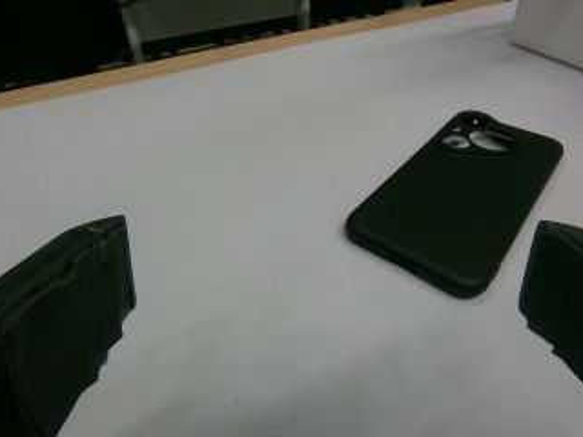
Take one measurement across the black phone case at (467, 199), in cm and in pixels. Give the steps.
Physical span ≈ 7.4 cm
Opposite edges: (405, 164), (519, 228)
Span in pixels = √((519 − 405)² + (228 − 164)²) = 131 px
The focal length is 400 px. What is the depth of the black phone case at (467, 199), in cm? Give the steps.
Depth = focal length × physical span ÷ span in pixels = 400 × 7.4 ÷ 131 = 22.6 cm
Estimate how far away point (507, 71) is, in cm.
37.5
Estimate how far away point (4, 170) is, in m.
0.264
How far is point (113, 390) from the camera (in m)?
0.153
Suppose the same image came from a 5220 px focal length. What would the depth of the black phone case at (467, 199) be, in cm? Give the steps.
Depth = focal length × physical span ÷ span in pixels = 5220 × 7.4 ÷ 131 = 294.9 cm
